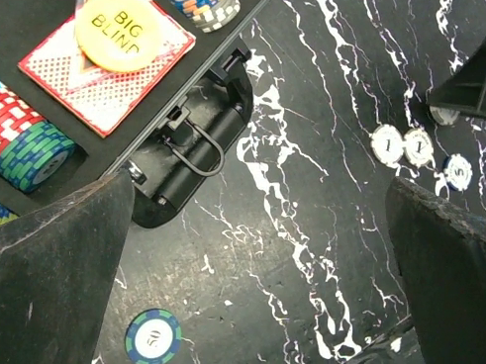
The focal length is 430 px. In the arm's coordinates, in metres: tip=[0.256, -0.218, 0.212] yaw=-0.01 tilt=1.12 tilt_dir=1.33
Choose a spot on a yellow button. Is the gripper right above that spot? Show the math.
Yellow button: pixel (118, 33)
Spot straight below the gripper: (154, 199)
Error right in the picture ≈ -0.038 m
Error up in the picture ≈ 0.097 m
Picture right, in the arm's axes = (cos(yaw), sin(yaw)) = (cos(-0.01), sin(-0.01)) = (1.000, -0.010)
Picture up, in the arm's axes = (-sin(yaw), cos(yaw)) = (0.010, 1.000)
Move = error right × picture right + error up × picture up = -0.038 × (1.000, -0.010) + 0.097 × (0.010, 1.000) = (-0.037, 0.097) m
Target = tip + move = (0.256, -0.218) + (-0.037, 0.097) = (0.219, -0.121) m
Length of the move = √((-0.037)² + 0.097²) = 0.104 m
Lined up (within 0.02 m)? 0.104 ≥ 0.02, so no
